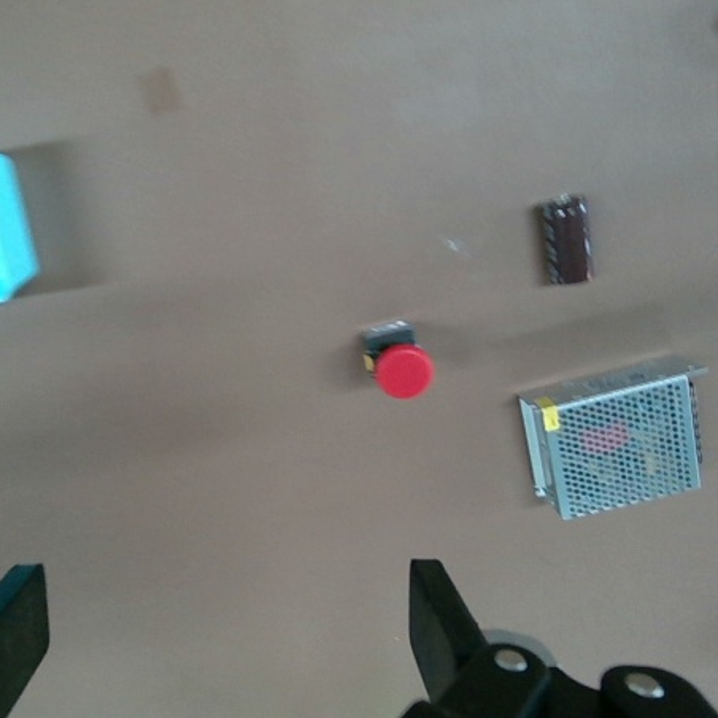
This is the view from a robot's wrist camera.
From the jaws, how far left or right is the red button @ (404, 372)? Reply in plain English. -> The TCP must translate sideways to align with the red button @ (404, 372), by 10.2 centimetres right.
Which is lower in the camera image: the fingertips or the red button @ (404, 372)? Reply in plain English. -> The fingertips are lower in the camera image.
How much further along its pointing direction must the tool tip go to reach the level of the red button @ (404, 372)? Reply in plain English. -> The red button @ (404, 372) lies ahead of the gripper tips, along the gripper axis, by 26.4 centimetres.
